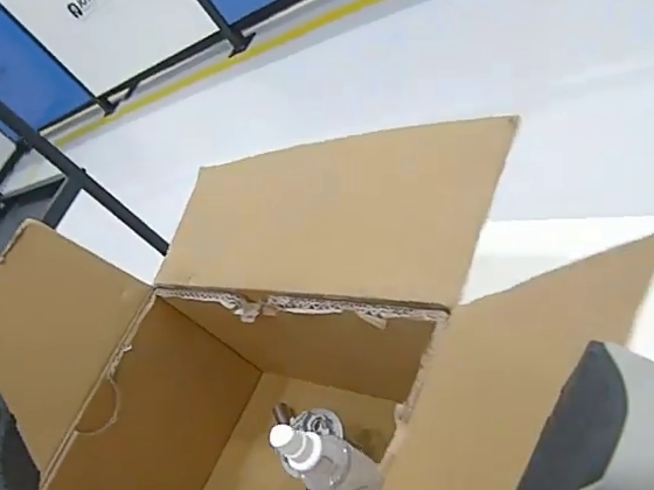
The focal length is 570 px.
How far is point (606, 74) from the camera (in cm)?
138.8
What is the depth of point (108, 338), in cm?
47.8
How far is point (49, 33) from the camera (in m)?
3.360
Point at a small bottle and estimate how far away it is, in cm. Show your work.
Position in the image: (342, 475)
Edges: (309, 489), (337, 439)
Size in the image = sqrt((337 - 309)^2 + (489 - 439)^2) = 57 px
Actual size ≈ 4.3 cm
Depth = focal length * actual size / size in the image = 570 * 4.3 / 57 = 43.0 cm
